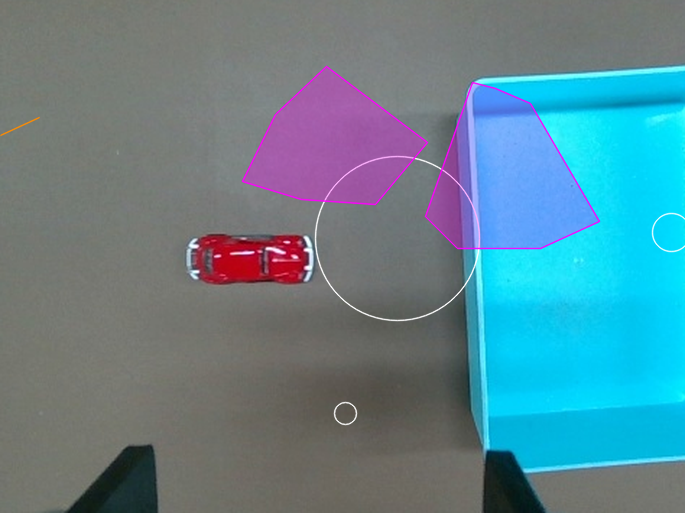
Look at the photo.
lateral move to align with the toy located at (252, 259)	left by 8.7 cm
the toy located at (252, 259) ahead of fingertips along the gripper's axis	35.8 cm
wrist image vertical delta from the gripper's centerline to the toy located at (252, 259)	up by 2.0 cm
